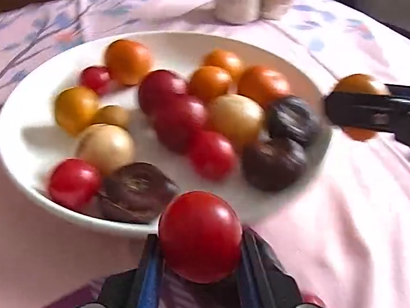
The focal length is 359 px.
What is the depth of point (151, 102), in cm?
26.6
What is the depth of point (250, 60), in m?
0.34
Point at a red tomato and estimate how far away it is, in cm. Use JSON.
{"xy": [199, 235], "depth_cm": 10.8}
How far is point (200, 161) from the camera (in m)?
0.23
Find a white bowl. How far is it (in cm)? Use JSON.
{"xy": [18, 148], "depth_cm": 23.0}
